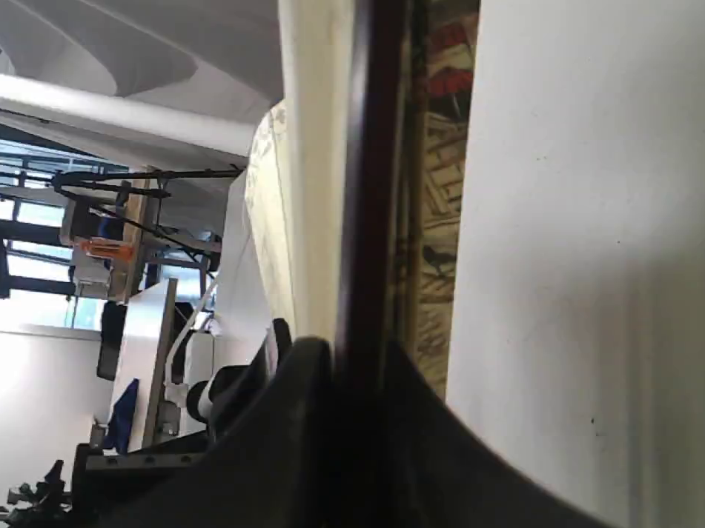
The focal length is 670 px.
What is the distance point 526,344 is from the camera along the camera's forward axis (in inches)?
12.73

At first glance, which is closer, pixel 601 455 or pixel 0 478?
pixel 601 455

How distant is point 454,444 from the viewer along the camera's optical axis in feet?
0.27

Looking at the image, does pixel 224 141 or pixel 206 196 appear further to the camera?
pixel 206 196

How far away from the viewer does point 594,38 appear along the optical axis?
0.975 feet

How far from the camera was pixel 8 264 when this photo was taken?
3.74 m

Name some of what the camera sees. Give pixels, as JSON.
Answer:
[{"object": "dark rib", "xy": [370, 184]}]

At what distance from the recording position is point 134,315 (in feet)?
8.03

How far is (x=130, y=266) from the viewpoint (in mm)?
3261

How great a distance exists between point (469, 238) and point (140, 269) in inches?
121.73

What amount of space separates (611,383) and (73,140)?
10.137 ft

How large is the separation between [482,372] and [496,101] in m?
0.15

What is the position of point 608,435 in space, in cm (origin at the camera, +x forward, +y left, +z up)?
(27.0, -10.0, -6.7)

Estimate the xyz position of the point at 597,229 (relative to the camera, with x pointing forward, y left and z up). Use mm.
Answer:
(288, -104, 15)

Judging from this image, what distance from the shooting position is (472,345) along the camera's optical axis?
1.204ft

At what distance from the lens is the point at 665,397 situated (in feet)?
0.81

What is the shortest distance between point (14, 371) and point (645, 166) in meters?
4.17

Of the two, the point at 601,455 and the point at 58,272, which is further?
the point at 58,272
